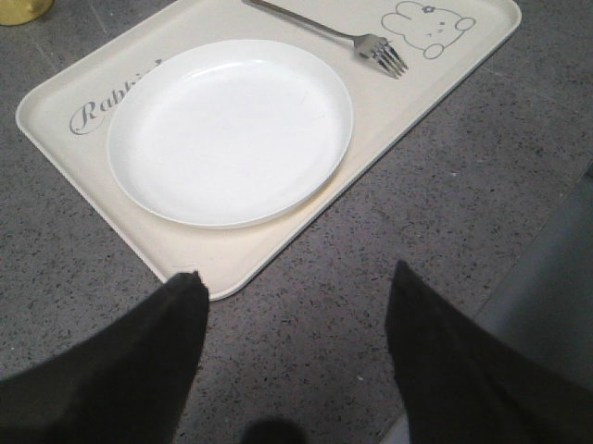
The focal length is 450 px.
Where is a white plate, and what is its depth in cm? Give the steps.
Location: (235, 129)
Edges: (108, 133), (350, 133)
Size in pixels = 350 - 108 = 242 px
Real size ~ 18.2 cm
Depth = focal length * real size / size in pixels = 450 * 18.2 / 242 = 33.8 cm
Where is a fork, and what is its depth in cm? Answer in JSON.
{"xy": [372, 46], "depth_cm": 38.3}
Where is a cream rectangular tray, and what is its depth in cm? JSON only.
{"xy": [65, 115], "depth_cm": 38.7}
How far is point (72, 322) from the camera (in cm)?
28.8
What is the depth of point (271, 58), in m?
0.388
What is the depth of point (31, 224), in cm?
33.1
